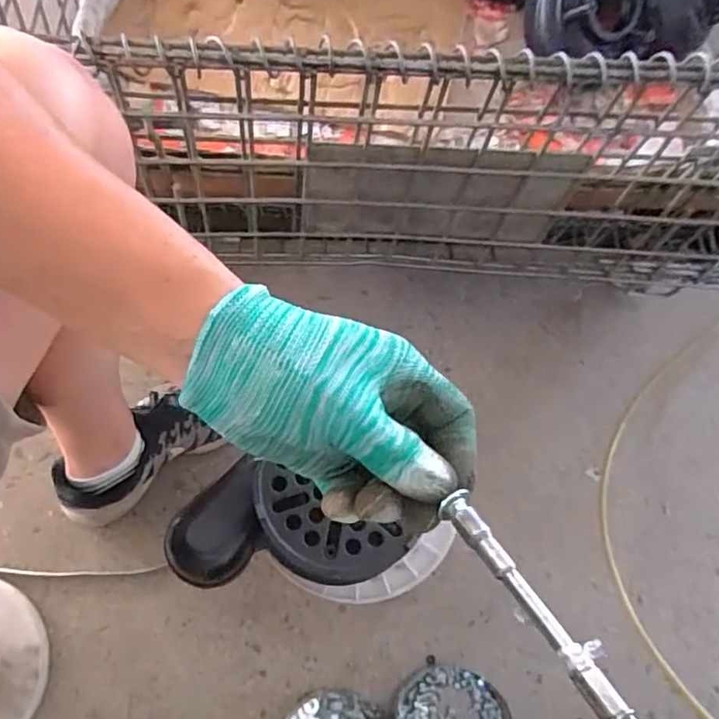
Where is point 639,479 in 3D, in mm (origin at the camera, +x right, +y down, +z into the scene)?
(354, 161, 782)

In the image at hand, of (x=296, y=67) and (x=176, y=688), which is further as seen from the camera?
(x=176, y=688)

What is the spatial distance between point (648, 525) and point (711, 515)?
8.1 centimetres

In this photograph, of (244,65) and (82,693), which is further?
(82,693)

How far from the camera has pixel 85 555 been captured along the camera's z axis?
2.181ft

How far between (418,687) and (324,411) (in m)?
0.55

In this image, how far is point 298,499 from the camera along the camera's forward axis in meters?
0.43

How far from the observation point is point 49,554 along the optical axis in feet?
2.17

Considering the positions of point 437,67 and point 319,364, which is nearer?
point 319,364

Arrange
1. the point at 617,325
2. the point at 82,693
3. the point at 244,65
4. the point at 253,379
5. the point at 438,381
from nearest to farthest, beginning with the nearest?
1. the point at 253,379
2. the point at 438,381
3. the point at 244,65
4. the point at 82,693
5. the point at 617,325

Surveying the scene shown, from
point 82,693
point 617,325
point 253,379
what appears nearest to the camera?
point 253,379

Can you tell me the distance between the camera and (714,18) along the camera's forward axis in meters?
0.78

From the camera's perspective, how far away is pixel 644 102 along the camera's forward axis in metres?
0.52

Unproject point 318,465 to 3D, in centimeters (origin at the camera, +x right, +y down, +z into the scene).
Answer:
(-2.3, 5.7, 30.1)

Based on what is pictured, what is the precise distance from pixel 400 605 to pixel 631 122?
0.54 m

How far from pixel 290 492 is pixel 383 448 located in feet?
0.63

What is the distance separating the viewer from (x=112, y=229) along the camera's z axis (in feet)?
0.83

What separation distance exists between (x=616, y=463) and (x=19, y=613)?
76.7cm

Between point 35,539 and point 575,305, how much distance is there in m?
0.78

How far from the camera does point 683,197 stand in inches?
24.51

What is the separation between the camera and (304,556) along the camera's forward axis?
1.360 feet

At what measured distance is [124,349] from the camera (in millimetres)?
272

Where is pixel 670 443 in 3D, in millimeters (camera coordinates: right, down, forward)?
(397, 116, 801)
